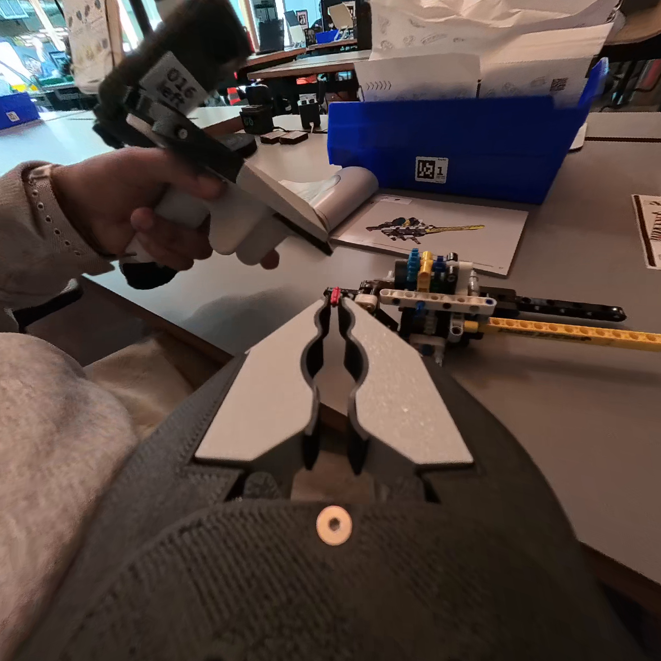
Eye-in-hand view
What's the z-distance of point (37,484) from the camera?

0.111 m

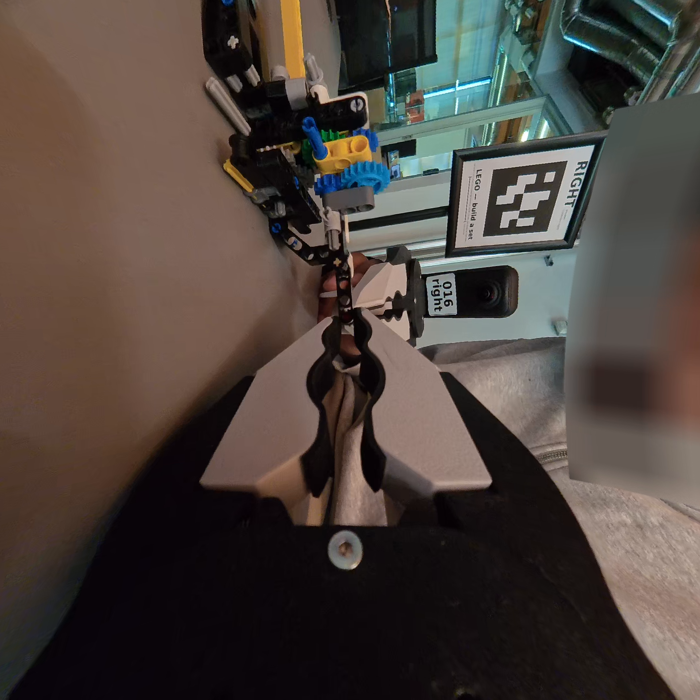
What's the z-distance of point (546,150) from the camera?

0.627 m

